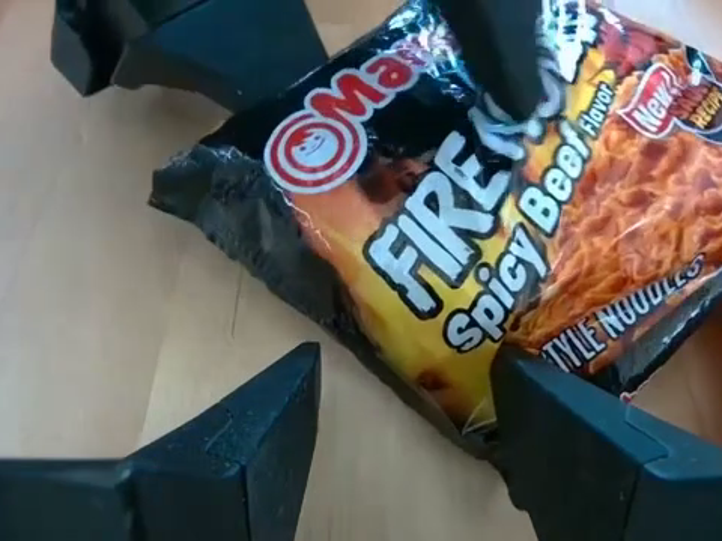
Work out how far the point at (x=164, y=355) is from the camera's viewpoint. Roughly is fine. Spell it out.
One hundred twenty-six millimetres
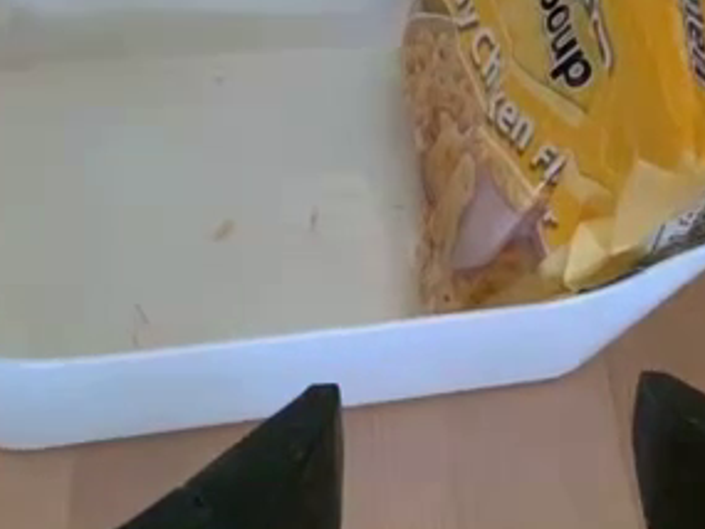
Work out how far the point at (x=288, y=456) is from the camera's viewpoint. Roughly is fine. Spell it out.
Eighty-one millimetres
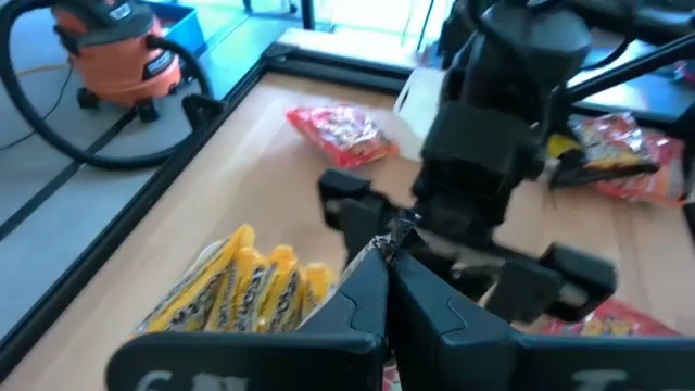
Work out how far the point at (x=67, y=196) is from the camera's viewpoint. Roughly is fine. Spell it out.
One thousand five hundred thirty-five millimetres
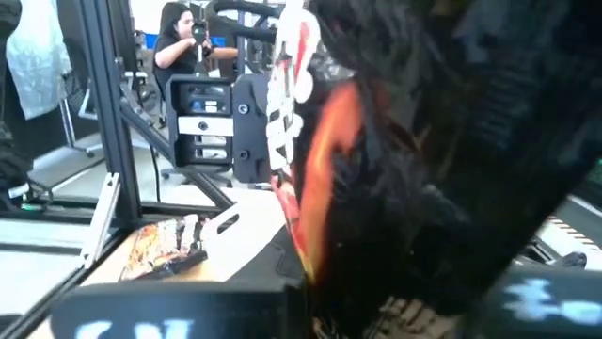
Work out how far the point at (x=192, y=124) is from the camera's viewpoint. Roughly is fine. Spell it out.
One hundred eighty-five millimetres
